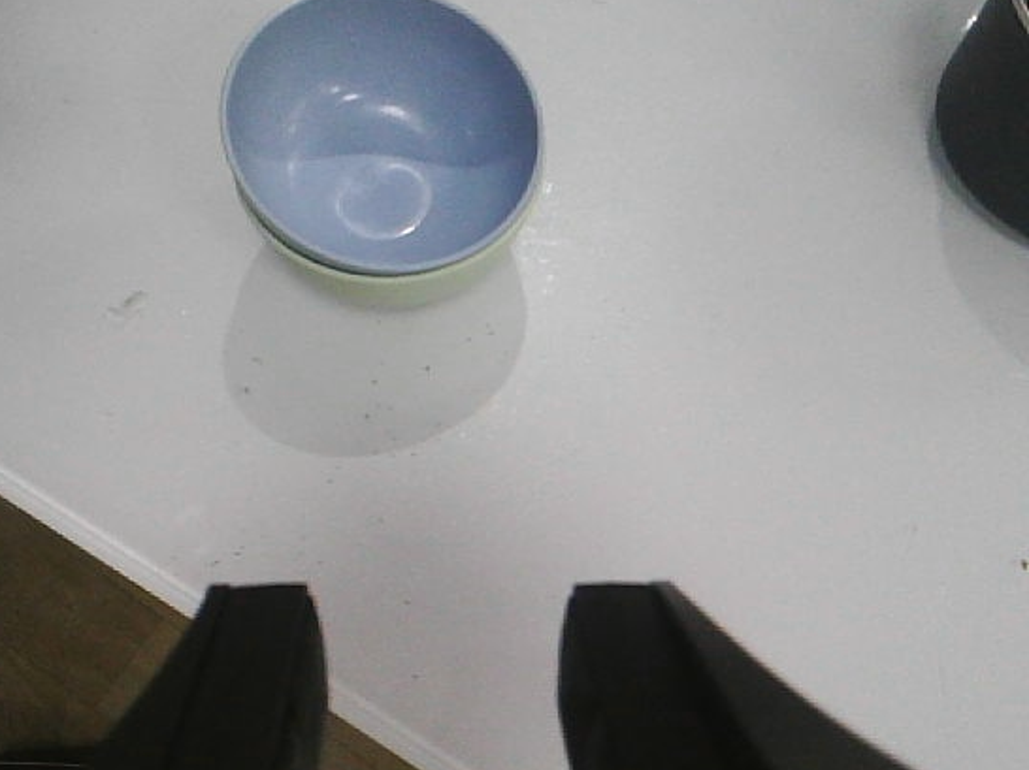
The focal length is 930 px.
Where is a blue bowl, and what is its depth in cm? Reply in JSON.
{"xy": [381, 119], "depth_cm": 44.1}
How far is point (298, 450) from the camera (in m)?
0.402
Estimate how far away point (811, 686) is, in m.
0.359
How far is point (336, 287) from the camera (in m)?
0.386
